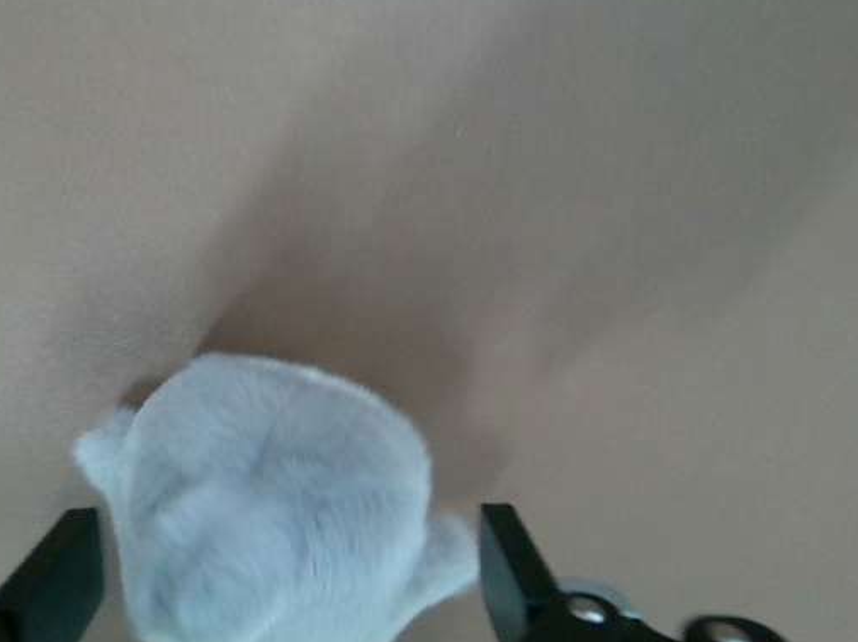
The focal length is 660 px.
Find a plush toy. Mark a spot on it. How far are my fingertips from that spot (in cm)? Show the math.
Where the fingertips would meet: pixel (292, 518), depth ~ 16.4 cm
Plush toy: pixel (265, 484), depth ~ 15.4 cm
Ahead = object depth - fingertip depth = 15.4 - 16.4 = -1.0 cm
Right of the fingertips ~ -0.5 cm
Down from the fingertips ~ -1.2 cm
Straight-line distance = sqrt(ahead**2 + right**2 + down**2) = sqrt((-1.0)**2 + (-0.5)**2 + (-1.2)**2) = 1.6 cm
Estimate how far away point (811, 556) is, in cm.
21.1
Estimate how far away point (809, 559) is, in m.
0.211
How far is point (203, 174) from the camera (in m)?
0.187
